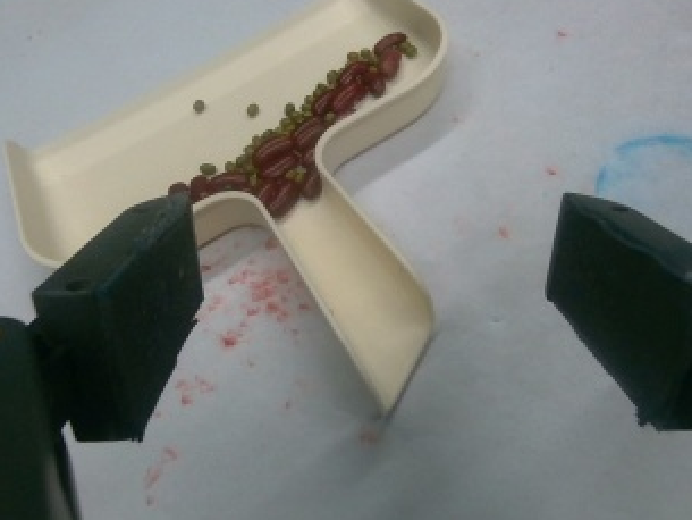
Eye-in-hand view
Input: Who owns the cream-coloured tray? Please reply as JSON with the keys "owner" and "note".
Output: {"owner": null, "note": "The photo can't show who owns the tray."}
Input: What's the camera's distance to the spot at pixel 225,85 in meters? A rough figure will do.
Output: 0.22 metres
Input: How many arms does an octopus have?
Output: An octopus has eight arms.
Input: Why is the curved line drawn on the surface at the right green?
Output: It's blue, not green.
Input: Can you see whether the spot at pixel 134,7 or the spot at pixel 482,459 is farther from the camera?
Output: The spot at pixel 134,7
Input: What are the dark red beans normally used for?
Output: Cooking and eating
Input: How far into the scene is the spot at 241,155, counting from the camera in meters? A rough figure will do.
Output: 0.19 metres
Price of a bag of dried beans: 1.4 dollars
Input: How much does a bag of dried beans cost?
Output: A bag of dried beans costs 1.4 dollars.
